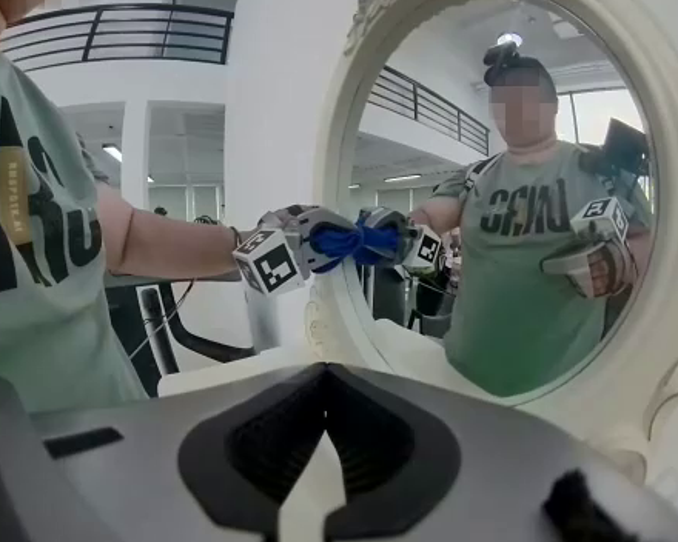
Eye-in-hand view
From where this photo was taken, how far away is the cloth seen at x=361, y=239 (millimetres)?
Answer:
About 373 millimetres.
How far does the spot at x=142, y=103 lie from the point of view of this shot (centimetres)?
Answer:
About 135.0 centimetres.
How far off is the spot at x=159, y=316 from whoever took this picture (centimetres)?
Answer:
About 61.9 centimetres.
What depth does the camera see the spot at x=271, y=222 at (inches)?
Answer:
About 13.4 inches.
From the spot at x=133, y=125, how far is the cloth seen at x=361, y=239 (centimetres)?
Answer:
About 234.6 centimetres.
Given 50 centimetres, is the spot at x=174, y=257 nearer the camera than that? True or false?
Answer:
True.
